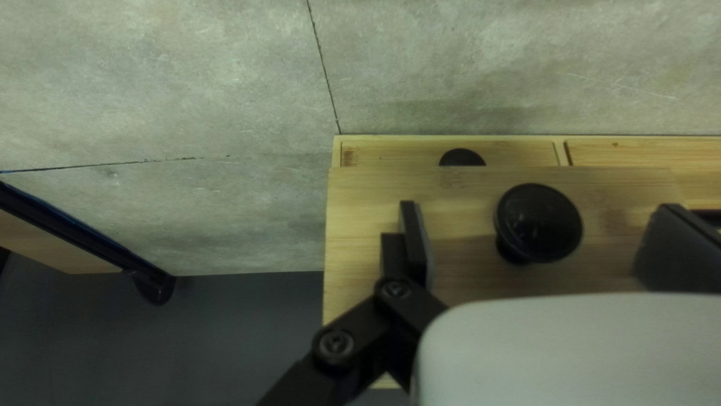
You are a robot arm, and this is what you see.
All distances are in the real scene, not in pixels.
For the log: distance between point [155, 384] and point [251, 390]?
0.145 m
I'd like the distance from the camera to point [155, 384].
0.589 m
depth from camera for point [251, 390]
0.574 m
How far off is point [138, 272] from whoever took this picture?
0.539 m
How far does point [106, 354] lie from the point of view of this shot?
0.609 m
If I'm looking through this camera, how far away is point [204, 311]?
0.614 m
